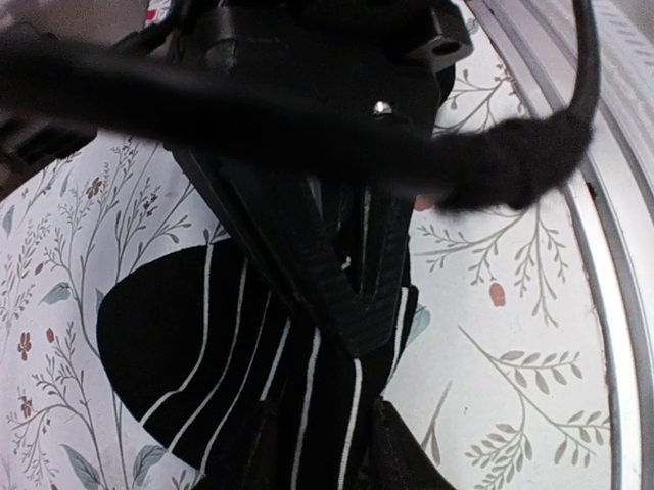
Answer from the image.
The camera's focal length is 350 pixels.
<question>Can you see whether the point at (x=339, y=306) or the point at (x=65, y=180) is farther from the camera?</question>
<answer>The point at (x=65, y=180).</answer>
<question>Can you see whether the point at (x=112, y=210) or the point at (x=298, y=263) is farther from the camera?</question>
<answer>The point at (x=112, y=210).</answer>
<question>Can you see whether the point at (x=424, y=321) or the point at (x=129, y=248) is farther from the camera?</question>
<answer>The point at (x=129, y=248).</answer>
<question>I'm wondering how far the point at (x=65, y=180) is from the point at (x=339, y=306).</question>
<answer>0.219 metres.</answer>
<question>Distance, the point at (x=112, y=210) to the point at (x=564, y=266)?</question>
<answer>0.211 metres.</answer>
